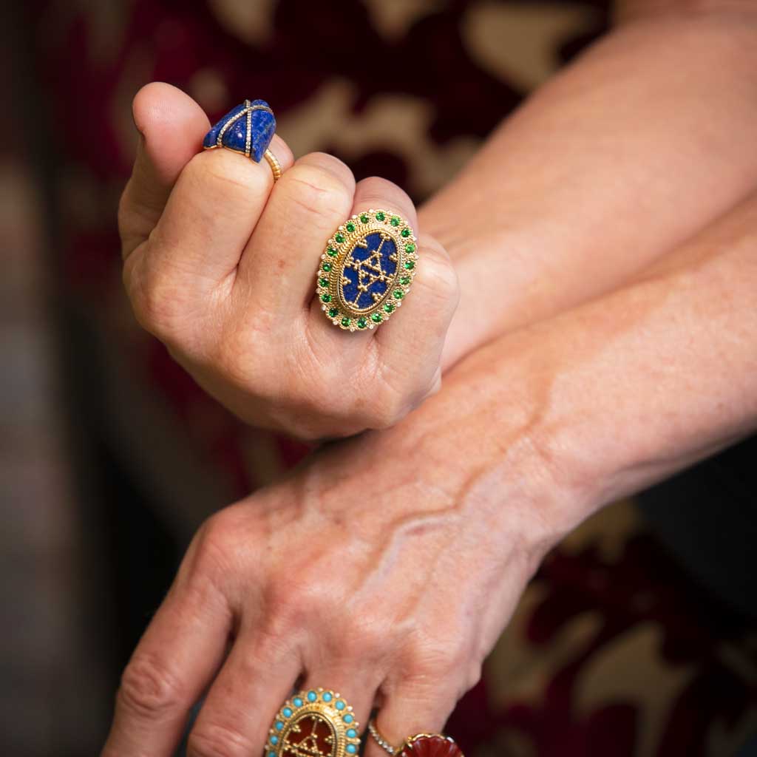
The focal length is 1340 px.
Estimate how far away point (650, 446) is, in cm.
38.0
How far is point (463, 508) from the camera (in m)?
0.37
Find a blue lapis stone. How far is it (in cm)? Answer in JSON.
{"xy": [369, 271], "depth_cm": 32.1}
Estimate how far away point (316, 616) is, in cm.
35.9
